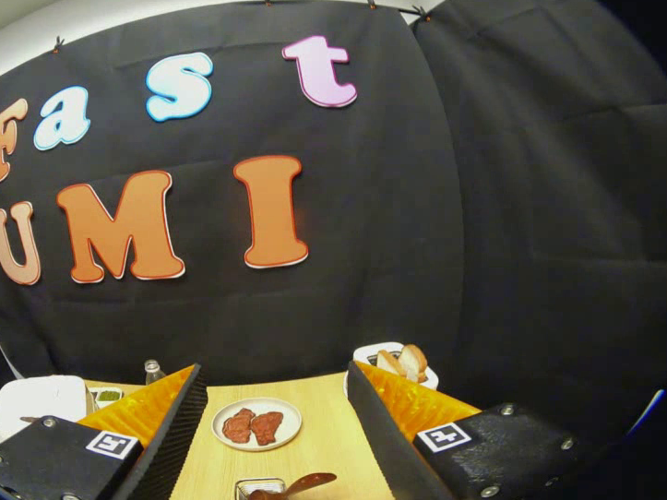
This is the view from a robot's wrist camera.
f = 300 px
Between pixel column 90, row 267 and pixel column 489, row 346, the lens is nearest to pixel column 90, row 267.
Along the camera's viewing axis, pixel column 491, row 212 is 74.1 cm out.
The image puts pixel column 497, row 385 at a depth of 69.5 cm.
